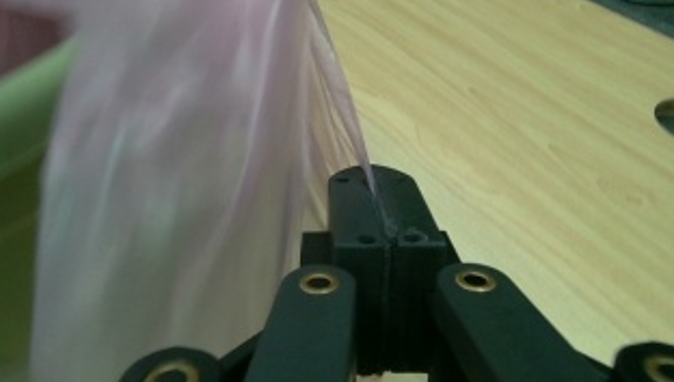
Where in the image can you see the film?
[184,128]

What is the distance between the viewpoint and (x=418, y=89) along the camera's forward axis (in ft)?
1.20

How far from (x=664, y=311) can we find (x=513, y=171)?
0.371ft

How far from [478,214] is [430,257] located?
226mm

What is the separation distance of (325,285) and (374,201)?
1.14 inches

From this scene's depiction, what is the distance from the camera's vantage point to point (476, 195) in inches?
11.93

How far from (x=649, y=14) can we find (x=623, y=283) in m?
1.65

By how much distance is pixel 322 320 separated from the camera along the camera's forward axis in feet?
0.20

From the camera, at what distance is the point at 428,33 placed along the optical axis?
0.41 metres

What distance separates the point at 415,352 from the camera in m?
0.08

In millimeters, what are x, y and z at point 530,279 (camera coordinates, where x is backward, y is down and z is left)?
(-267, 49, -108)

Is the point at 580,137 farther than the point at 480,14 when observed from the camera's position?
No

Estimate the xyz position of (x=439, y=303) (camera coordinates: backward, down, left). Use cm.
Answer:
(-6.9, 1.6, -1.5)

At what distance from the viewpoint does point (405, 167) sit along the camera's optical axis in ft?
1.04

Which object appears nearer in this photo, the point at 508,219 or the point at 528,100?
the point at 508,219

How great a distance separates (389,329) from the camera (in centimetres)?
8.0

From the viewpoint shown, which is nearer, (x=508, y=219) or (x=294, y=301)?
(x=294, y=301)

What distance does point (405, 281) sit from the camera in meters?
0.08
